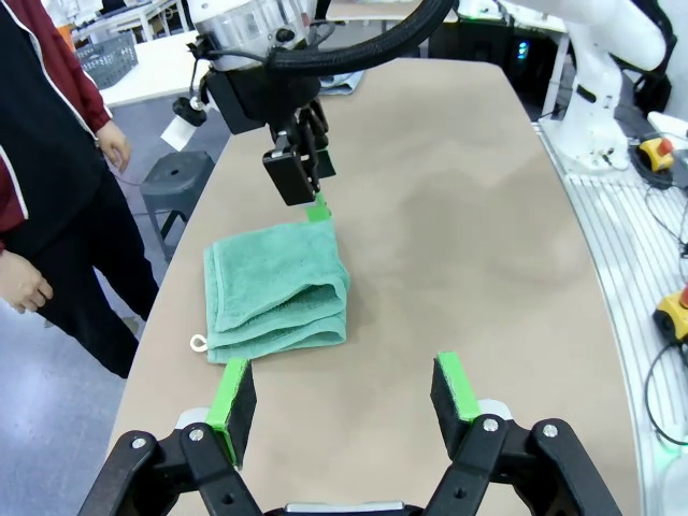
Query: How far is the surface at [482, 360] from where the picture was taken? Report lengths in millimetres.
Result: 404
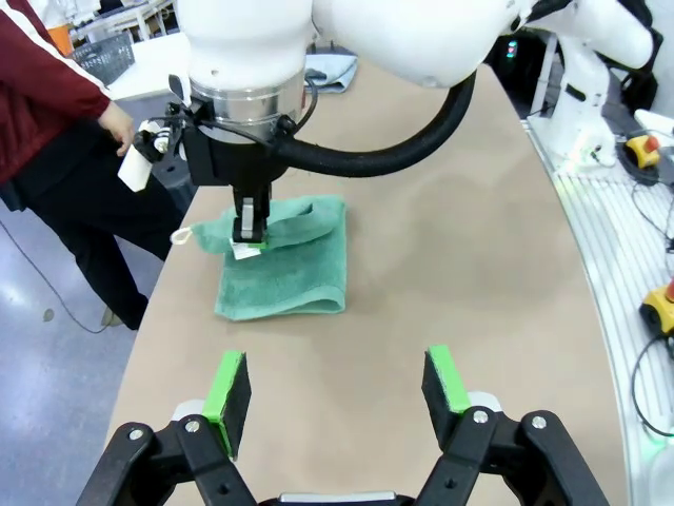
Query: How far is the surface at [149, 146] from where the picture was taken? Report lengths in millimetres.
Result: 299
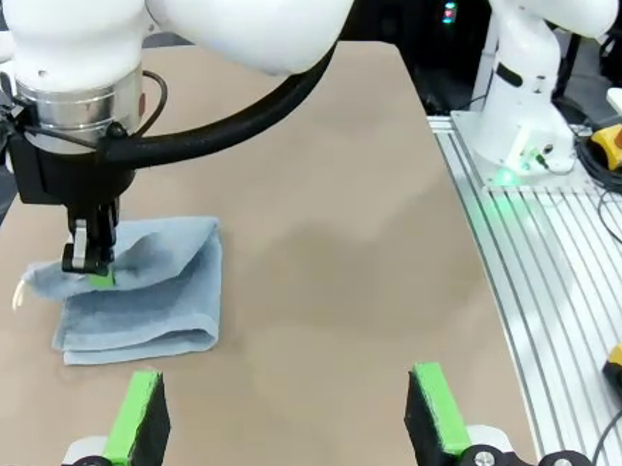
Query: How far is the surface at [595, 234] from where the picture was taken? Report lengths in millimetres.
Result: 807
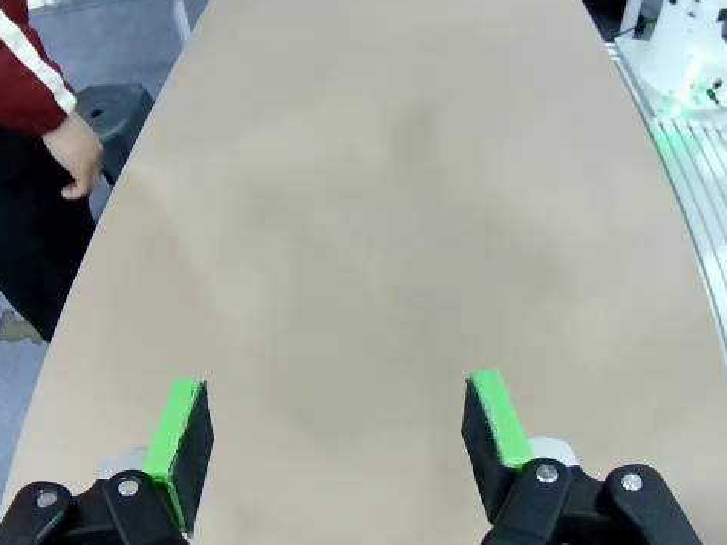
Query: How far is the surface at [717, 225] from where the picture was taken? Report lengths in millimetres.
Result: 676
